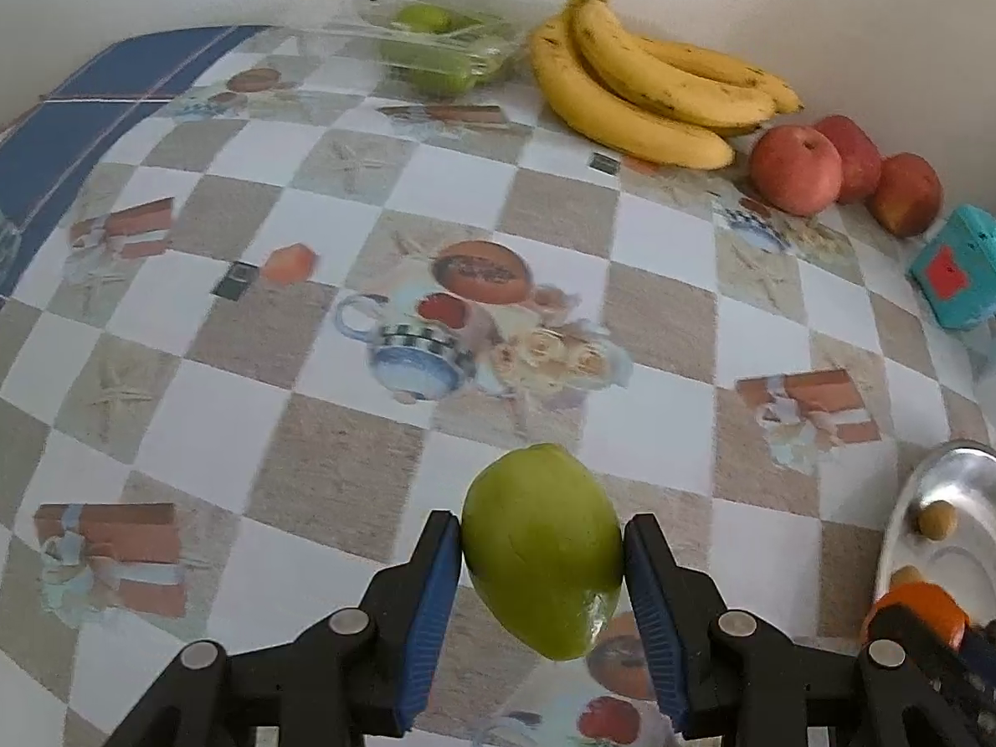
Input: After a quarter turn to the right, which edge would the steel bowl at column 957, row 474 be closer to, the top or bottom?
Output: bottom
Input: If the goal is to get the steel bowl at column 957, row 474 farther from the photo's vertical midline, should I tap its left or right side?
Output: left
